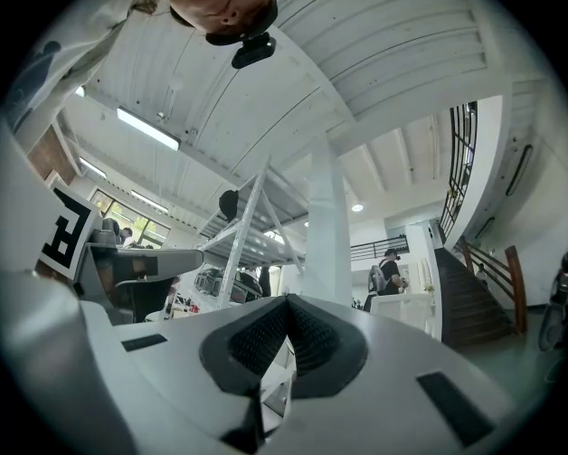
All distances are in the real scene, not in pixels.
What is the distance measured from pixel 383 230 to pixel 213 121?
636.5 cm

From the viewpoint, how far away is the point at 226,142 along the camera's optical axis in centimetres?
164.4

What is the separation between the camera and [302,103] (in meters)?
1.159

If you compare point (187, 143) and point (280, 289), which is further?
point (280, 289)

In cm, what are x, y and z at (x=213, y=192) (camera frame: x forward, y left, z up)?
(268.4, 151.6, 75.3)

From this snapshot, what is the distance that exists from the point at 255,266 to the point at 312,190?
3.271 feet

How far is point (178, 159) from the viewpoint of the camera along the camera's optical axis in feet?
6.493

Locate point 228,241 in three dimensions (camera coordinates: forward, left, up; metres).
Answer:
(0.934, 0.398, -0.103)

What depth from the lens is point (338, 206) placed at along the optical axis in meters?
0.915

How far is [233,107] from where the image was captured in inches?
48.45

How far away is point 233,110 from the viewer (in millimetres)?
1268

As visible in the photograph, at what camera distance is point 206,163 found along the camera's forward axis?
181.3 cm

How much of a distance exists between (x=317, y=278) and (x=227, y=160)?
6.774 feet

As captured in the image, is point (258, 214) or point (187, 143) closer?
point (258, 214)

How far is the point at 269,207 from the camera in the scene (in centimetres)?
78.6

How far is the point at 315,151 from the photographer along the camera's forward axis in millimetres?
1342

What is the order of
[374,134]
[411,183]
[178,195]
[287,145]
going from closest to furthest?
[374,134], [287,145], [178,195], [411,183]

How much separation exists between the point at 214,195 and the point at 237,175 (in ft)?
3.231

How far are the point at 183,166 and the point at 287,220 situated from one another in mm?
2347

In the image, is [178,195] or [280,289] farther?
[280,289]

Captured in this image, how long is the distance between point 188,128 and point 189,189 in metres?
1.568

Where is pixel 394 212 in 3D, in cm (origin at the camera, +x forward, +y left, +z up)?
(459.6, -448.1, 63.0)

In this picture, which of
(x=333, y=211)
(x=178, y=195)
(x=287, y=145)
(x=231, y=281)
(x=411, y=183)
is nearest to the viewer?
(x=231, y=281)
